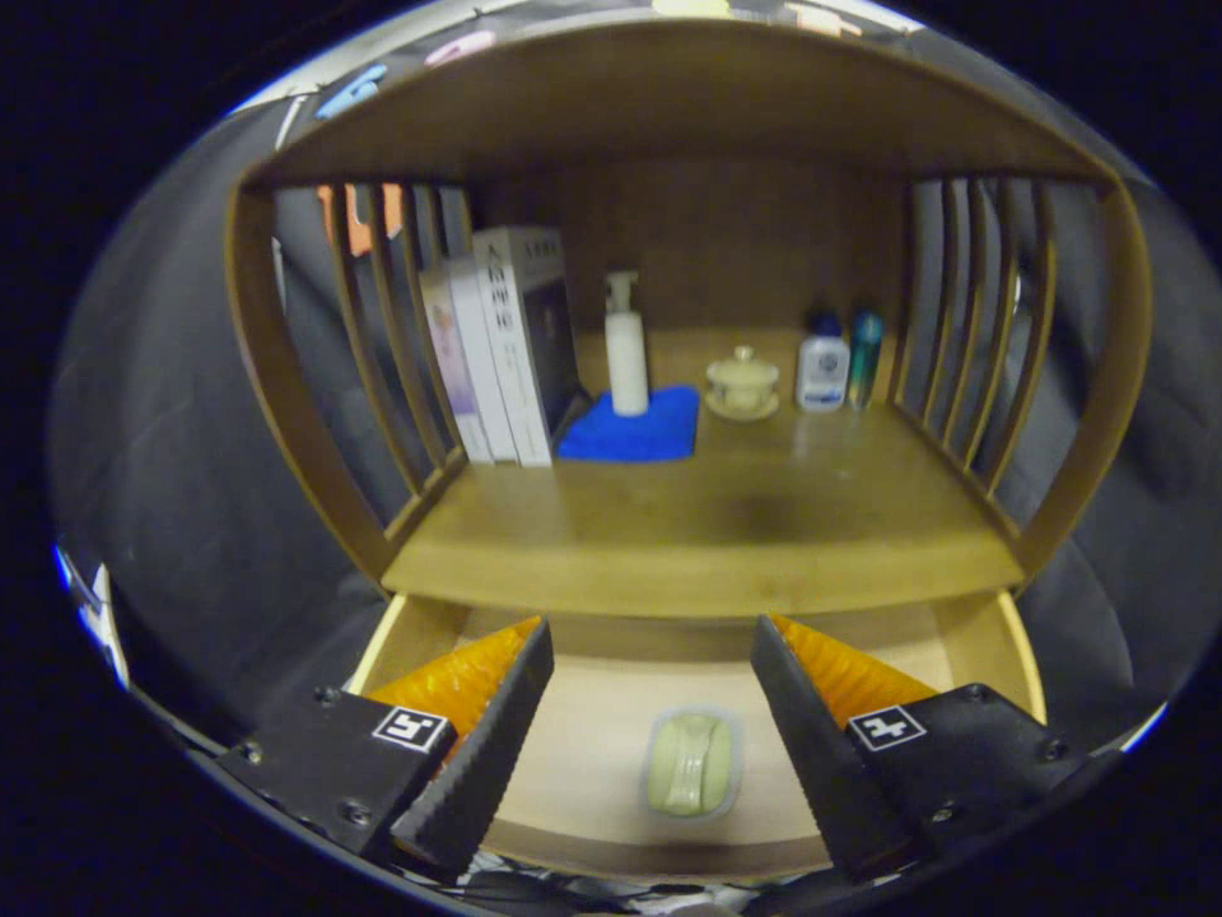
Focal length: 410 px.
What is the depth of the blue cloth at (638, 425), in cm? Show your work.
True span ≈ 13.8 cm
Edges: (567, 431), (697, 421)
Span in pixels = sqrt((697 - 567)^2 + (431 - 421)^2) = 130 px
Depth = focal length * true span / span in pixels = 410 * 13.8 / 130 = 43.5 cm
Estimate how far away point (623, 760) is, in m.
0.240
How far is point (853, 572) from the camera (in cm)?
25.8
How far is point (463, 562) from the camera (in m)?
0.290
